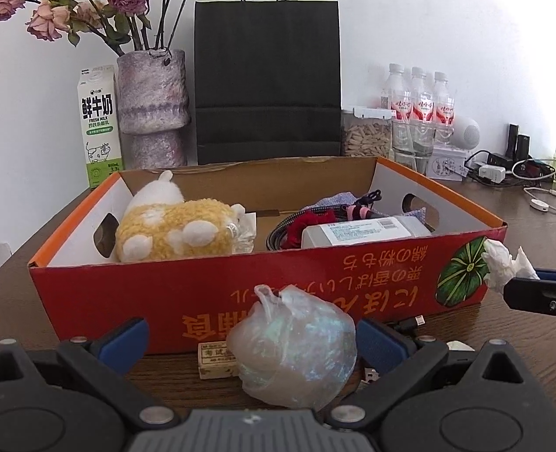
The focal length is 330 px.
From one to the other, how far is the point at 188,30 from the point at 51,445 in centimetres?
67.2

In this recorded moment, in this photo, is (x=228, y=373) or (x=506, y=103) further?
(x=506, y=103)

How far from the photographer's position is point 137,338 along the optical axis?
11.6 cm

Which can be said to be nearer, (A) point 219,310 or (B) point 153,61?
(A) point 219,310

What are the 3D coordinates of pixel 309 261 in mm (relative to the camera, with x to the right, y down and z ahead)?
(17, 19, 173)

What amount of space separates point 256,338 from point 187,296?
2.03 inches

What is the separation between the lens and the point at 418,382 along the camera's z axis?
0.071m

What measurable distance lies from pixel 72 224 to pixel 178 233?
0.269 ft

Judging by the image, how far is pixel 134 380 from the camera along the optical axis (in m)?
0.164

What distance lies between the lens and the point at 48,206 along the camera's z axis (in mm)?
639

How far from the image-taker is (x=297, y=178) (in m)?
0.390

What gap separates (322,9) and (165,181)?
1.359 feet

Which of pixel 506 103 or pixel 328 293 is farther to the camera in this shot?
pixel 506 103

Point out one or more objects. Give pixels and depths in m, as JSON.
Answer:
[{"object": "white labelled pack", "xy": [361, 231], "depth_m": 0.198}, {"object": "crumpled white tissue", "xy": [501, 263], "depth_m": 0.164}, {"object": "small wooden block", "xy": [216, 360], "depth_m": 0.171}, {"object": "yellow plush toy", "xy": [177, 236], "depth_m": 0.234}, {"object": "red cardboard box", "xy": [168, 301], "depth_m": 0.166}, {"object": "crumpled shiny plastic bag", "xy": [295, 361], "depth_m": 0.130}]

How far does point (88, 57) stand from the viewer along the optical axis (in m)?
0.532

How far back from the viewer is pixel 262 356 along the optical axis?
132mm

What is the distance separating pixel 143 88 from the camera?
0.476 metres

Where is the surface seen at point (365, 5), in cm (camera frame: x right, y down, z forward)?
(19.6, -47.0, 56.7)
